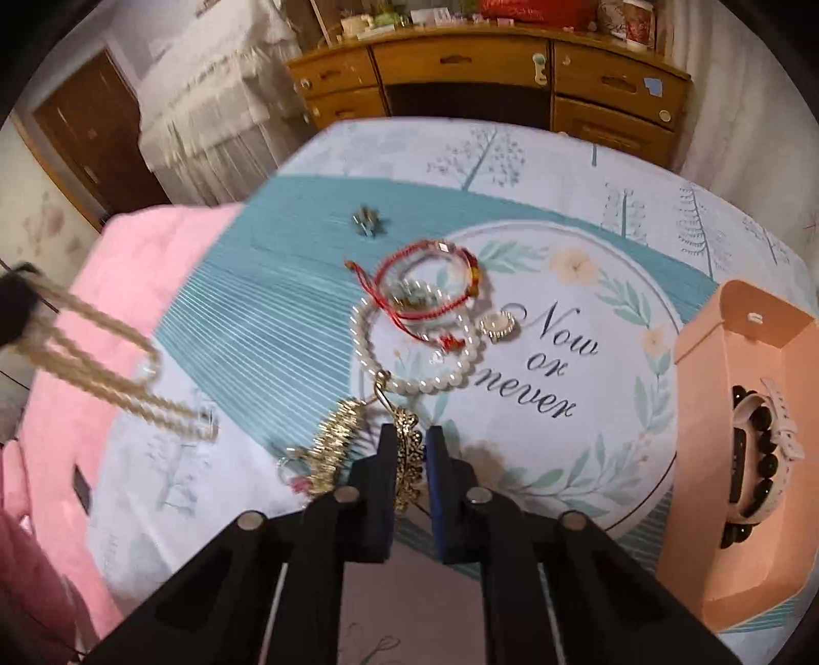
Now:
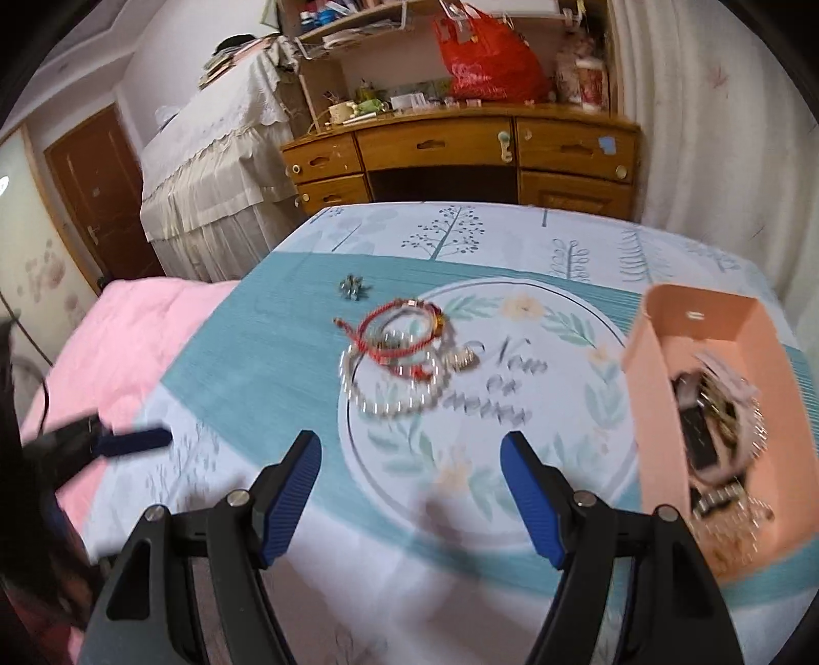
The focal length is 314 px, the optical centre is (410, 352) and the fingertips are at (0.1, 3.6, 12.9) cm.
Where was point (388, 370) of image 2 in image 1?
[410, 333]
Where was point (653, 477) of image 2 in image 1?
[689, 498]
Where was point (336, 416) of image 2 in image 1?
[347, 388]
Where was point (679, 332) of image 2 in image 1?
[735, 329]
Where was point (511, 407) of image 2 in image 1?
[553, 396]
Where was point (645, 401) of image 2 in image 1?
[694, 408]
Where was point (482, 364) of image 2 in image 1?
[524, 335]
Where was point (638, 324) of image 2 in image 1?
[704, 319]
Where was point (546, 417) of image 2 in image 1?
[591, 412]
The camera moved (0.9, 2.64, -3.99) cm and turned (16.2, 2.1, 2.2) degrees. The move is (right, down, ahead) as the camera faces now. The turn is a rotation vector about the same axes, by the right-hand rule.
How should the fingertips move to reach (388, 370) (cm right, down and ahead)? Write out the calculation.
In image 1: (410, 333)
Lens distortion: small
Corrected for the turn = (410, 333) rotated by (-16.2, -2.1, -2.2) degrees = (399, 423)
Parallax in y = 423 - 370 = 53 px
Pixels from centre = 423 - 352 = 71 px
Depth = (focal length * move down - pixels from centre * move ahead) / parallax = (314 * 2.64 - 71 * (-3.99)) / 53 = (828.96 - (-283.29)) / 53 = 1112.25 / 53 = 21.0 cm
Right of the camera = (x - centre x) * depth / focal length = (388 - 410) * 21.0 / 314 = -1.5 cm
Down from the camera = (y - centre y) * depth / focal length = (370 - 352) * 21.0 / 314 = 1.2 cm
Offset = (right, down, depth) - fingertips = (-1.5, 1.2, 21.0) - (0.1, 3.6, 12.9) = (-1.6, -2.4, 8.1) cm
Would closing now pinch that exact spot? no
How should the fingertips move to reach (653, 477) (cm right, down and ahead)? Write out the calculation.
In image 1: (689, 498)
Lens distortion: too large to triangulate
Depth ~ 11.1 cm
Right of the camera ~ 12.0 cm
Down from the camera ~ 6.2 cm
Offset = (right, down, depth) - fingertips = (12.0, 6.2, 11.1) - (0.1, 3.6, 12.9) = (11.9, 2.6, -1.8) cm
Would closing now pinch that exact spot? no
